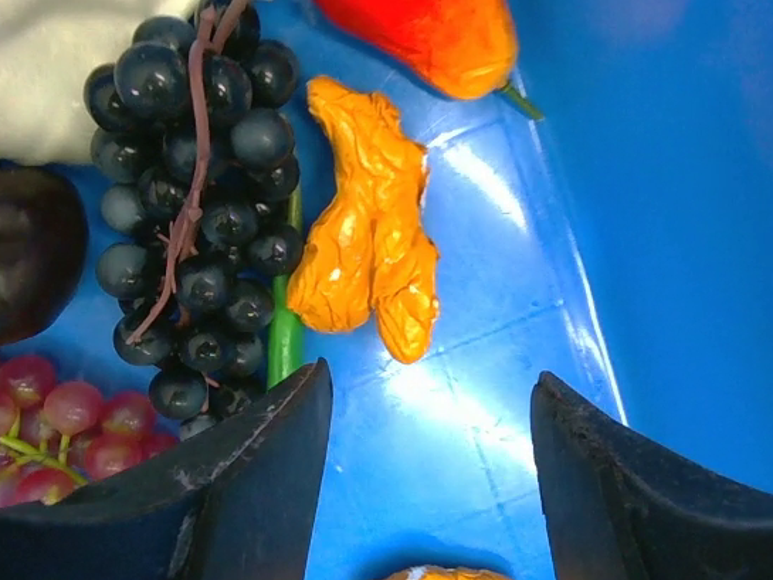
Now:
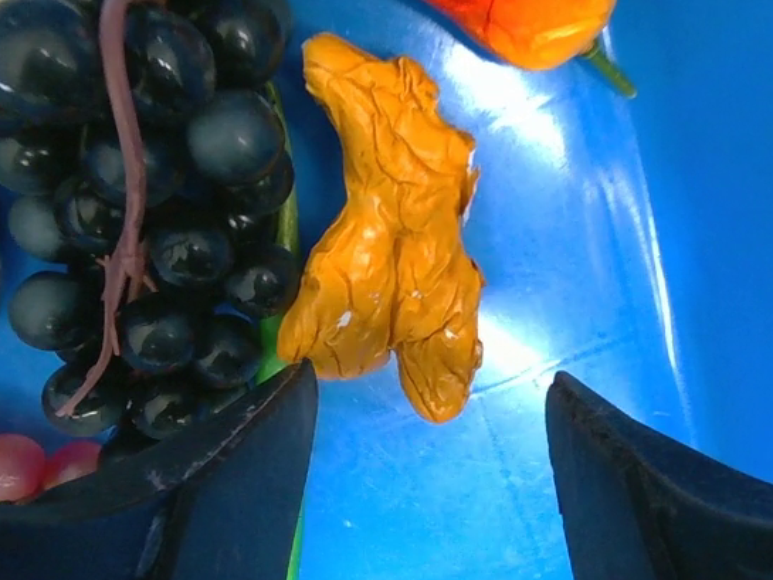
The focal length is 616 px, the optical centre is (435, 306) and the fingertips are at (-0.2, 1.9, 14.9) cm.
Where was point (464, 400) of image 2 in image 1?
[427, 345]
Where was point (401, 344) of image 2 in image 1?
[378, 299]
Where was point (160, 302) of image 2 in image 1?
[204, 260]
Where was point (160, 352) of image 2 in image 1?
[203, 295]
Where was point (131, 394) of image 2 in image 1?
[176, 338]
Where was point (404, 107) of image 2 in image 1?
[376, 124]
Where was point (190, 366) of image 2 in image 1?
[222, 310]
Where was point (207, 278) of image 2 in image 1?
[239, 238]
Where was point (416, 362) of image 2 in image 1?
[389, 313]
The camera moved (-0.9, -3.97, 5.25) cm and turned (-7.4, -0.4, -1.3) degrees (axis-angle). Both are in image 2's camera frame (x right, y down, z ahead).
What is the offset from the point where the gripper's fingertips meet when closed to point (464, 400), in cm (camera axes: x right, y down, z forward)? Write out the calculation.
Match in image 1: (427, 345)
Lens distortion: small
With the camera's turn undone = (427, 345) rotated by (7.4, 0.4, 1.3) degrees = (431, 265)
Disparity in y = 265 − 400 = -135 px
Pixels from centre = 265 − 306 = -41 px
Depth = (focal length × move down − pixels from centre × move ahead) / disparity = (616 × (-3.97) − (-41) × 5.25) / (-135) = (-2445.52 − (-215.25)) / (-135) = -2230.27 / (-135) = 16.5 cm
Right of the camera = (x − centre x) × depth / focal length = (464 − 435) × 16.5 / 616 = 0.8 cm
Down from the camera = (y − centre y) × depth / focal length = (400 − 306) × 16.5 / 616 = 2.5 cm
From the fingertips = (right, down, depth) − fingertips = (0.8, 2.5, 16.5) − (-0.2, 1.9, 14.9) = (1.0, 0.6, 1.6) cm
Would closing now pinch that exact spot? maybe
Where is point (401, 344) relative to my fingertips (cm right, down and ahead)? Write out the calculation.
Match in image 1: (378, 299)
Lens distortion: small
With the camera's turn undone = (378, 299) rotated by (7.4, 0.4, 1.3) degrees = (383, 218)
Disparity in y = 218 − 344 = -126 px
Pixels from centre = 218 − 306 = -88 px
Depth = (focal length × move down − pixels from centre × move ahead) / disparity = (616 × (-3.97) − (-88) × 5.25) / (-126) = (-2445.52 − (-462)) / (-126) = -1983.52 / (-126) = 15.7 cm
Right of the camera = (x − centre x) × depth / focal length = (401 − 435) × 15.7 / 616 = -0.9 cm
Down from the camera = (y − centre y) × depth / focal length = (344 − 306) × 15.7 / 616 = 1.0 cm
From the fingertips = (right, down, depth) − fingertips = (-0.9, 1.0, 15.7) − (-0.2, 1.9, 14.9) = (-0.7, -0.9, 0.8) cm
Would closing now pinch that exact spot? maybe
